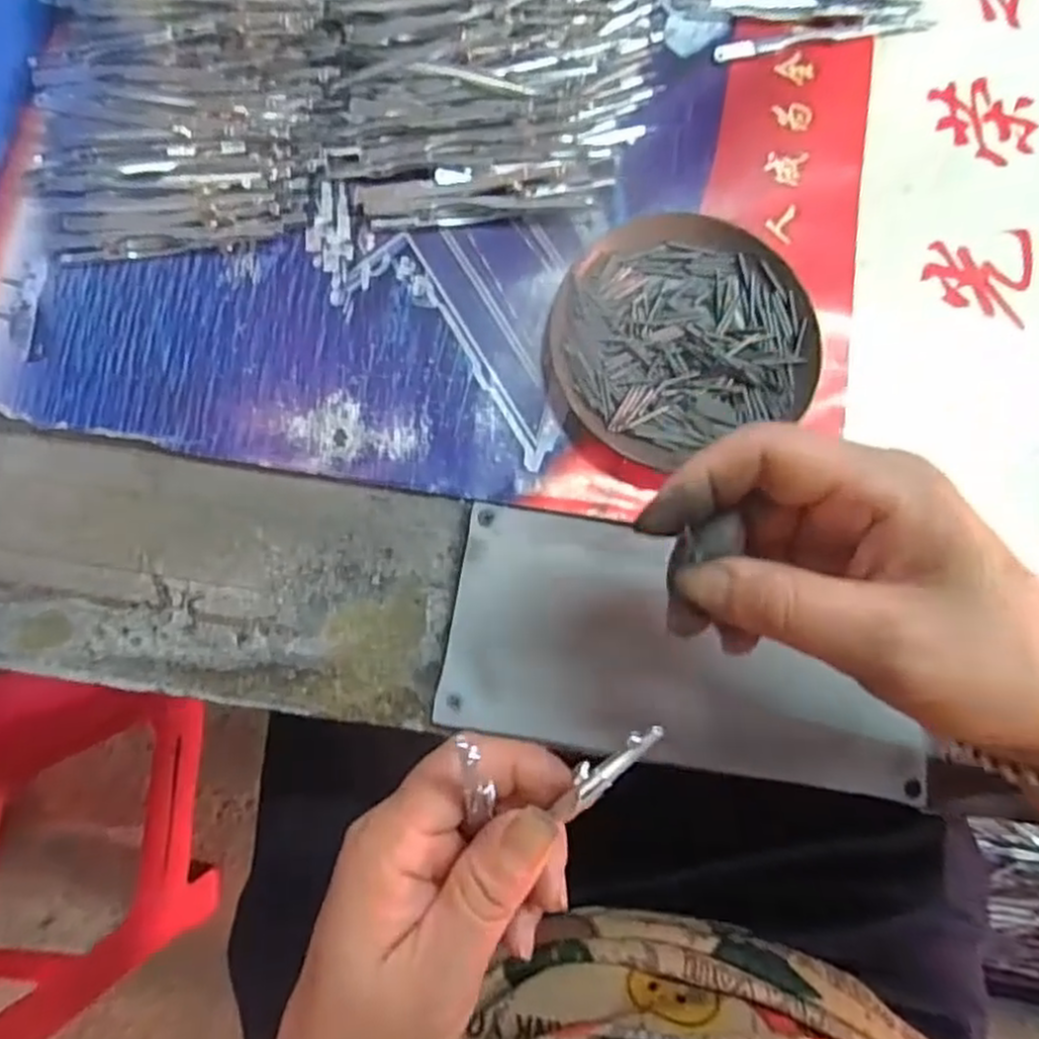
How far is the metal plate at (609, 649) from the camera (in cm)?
30.2
